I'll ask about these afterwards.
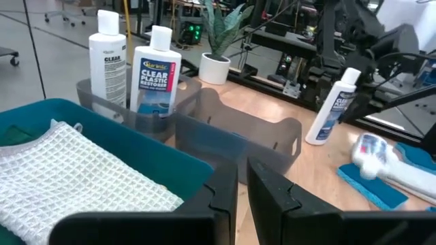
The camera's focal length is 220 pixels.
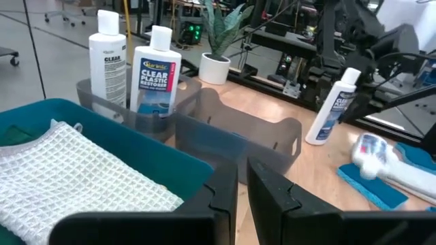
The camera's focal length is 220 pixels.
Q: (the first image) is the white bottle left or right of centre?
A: right
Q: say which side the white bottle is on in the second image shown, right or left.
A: right
